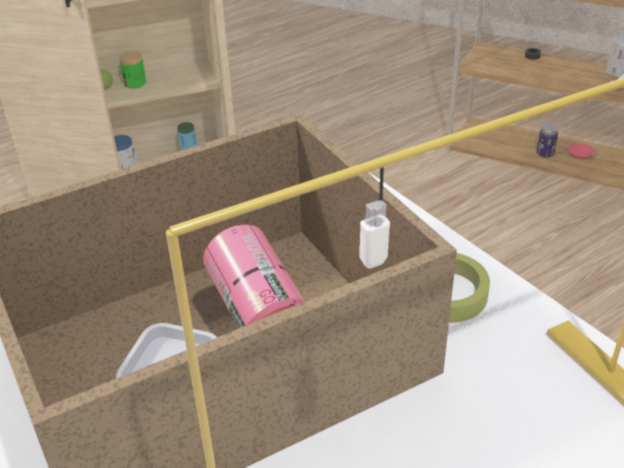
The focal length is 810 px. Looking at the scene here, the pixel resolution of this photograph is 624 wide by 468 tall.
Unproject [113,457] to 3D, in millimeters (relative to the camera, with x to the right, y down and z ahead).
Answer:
(-166, 187, 675)

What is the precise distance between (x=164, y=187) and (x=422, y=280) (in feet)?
1.058

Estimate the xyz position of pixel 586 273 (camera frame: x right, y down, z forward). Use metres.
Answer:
(0.769, 0.111, 2.292)

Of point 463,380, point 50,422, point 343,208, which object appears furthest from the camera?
point 343,208

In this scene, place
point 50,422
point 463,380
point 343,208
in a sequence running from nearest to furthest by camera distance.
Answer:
1. point 50,422
2. point 463,380
3. point 343,208

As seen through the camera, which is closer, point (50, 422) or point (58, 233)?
point (50, 422)

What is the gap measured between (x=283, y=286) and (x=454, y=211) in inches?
70.44

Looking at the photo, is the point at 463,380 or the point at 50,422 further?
the point at 463,380

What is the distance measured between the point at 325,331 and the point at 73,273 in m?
0.338

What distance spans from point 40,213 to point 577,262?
1.816 meters

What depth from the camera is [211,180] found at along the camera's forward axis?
3.075ft

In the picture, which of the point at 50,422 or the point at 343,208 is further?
the point at 343,208

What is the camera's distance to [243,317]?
80.6cm

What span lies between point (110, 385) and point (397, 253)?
33.5 centimetres

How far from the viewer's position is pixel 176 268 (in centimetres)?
48.6

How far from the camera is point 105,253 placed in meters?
0.916

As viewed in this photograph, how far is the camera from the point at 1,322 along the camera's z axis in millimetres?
698

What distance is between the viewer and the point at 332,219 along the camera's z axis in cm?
95.6

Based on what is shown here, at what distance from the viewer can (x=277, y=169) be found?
3.212 feet

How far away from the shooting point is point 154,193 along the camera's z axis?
35.70 inches

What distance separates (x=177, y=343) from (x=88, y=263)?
136mm

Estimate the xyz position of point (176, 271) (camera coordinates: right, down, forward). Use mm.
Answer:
(-81, 23, 487)

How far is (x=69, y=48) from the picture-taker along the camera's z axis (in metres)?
2.175
